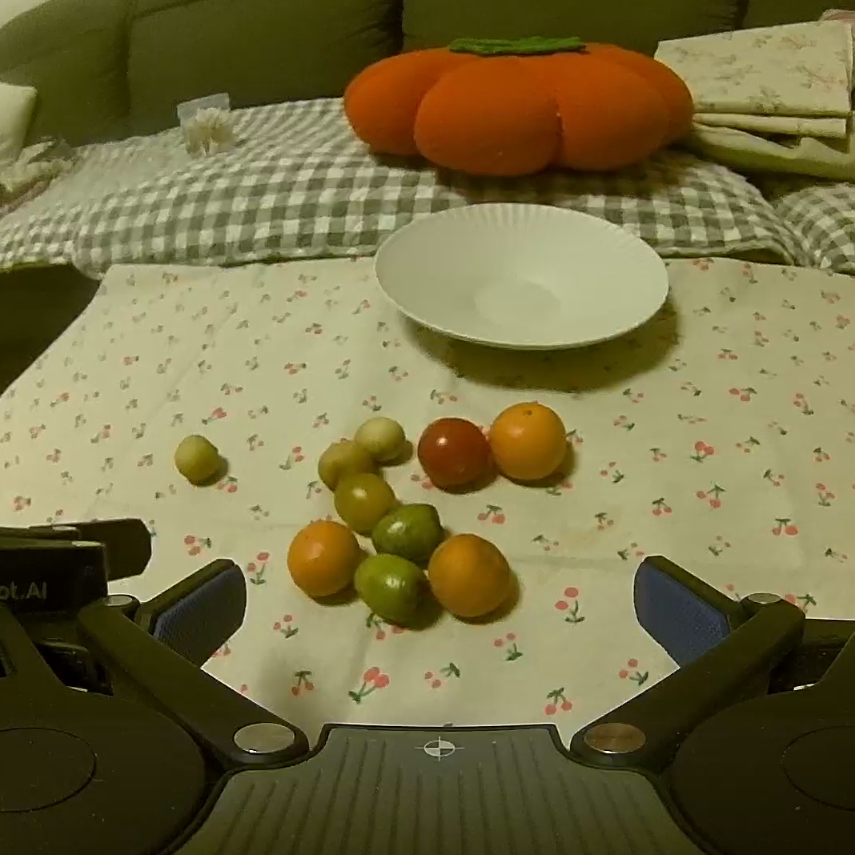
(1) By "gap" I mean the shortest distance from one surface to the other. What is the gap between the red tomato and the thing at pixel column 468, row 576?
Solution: 54 mm.
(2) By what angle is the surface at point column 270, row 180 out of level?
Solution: 18 deg.
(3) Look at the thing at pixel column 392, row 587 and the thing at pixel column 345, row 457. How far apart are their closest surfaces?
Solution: 59 mm.
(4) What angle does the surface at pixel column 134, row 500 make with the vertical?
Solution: 90 deg.
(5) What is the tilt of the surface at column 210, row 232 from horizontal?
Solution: 46 deg.
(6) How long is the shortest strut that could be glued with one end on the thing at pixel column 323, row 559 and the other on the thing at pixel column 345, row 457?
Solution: 39 mm.
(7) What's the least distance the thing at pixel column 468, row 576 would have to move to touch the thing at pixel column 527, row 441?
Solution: 57 mm.
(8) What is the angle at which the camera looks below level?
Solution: 41 deg.
